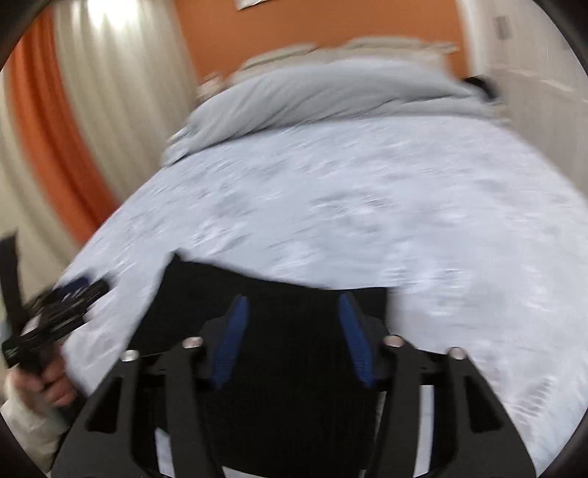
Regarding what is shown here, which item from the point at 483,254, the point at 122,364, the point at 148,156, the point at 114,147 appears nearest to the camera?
the point at 122,364

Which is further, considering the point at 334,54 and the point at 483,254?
the point at 334,54

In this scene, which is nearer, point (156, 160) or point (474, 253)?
point (474, 253)

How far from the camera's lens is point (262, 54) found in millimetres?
1479

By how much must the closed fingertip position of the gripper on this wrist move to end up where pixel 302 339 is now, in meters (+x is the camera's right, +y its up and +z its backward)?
(0.008, -0.058, -0.070)

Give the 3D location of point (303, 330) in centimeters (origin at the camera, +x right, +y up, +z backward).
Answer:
(1.0, -8.8, -20.7)

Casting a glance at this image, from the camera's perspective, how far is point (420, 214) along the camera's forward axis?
0.327m

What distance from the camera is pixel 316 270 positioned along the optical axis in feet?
0.978

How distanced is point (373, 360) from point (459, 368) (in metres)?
0.032

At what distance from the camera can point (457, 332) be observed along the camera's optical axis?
0.180m

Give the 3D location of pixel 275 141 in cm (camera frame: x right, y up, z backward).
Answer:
(-6.4, 36.2, -78.1)

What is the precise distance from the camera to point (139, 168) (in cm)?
141.9

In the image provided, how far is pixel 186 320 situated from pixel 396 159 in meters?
0.544

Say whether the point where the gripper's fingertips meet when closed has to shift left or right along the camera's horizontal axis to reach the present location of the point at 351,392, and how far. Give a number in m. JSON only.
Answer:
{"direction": "right", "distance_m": 0.047}

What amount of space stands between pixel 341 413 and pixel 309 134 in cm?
80.7

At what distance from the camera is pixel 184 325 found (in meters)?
0.264

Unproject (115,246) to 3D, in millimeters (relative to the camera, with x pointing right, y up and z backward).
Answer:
(-514, -22, -510)

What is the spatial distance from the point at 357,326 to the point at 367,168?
1.492 ft

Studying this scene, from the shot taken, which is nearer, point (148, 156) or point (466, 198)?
point (466, 198)

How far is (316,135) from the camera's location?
73.2 cm

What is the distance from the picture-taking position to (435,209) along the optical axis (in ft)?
1.070

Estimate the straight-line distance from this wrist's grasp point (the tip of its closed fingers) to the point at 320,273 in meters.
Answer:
0.167

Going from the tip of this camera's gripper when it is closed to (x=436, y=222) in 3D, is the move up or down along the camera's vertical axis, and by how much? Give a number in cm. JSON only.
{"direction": "up", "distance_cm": 6.2}

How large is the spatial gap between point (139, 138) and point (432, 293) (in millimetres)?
1992

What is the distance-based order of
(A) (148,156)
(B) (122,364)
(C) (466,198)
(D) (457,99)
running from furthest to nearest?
(A) (148,156), (D) (457,99), (C) (466,198), (B) (122,364)

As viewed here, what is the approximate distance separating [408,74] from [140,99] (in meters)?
1.904

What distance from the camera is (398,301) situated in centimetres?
23.3
